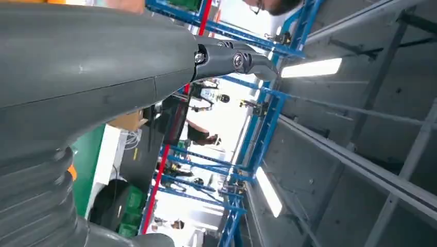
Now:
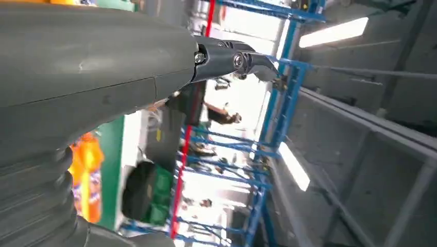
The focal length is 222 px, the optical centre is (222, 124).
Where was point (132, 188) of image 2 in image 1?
[101, 207]
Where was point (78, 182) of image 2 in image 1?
hidden
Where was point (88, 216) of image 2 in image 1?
hidden
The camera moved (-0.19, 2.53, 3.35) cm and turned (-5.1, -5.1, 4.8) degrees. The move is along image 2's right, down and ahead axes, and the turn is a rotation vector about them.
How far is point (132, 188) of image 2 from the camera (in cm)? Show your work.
Match in image 1: (101, 207)
Lens distortion: small
With the camera's turn undone = (101, 207) rotated by (5.1, 5.1, -4.8) degrees = (135, 191)
Disparity in x = 135 − 132 = 3 px, too small to triangulate
Depth ≈ 102.1 cm
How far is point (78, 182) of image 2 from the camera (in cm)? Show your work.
Match in image 1: hidden, so can't triangulate
Depth ≈ 53.3 cm
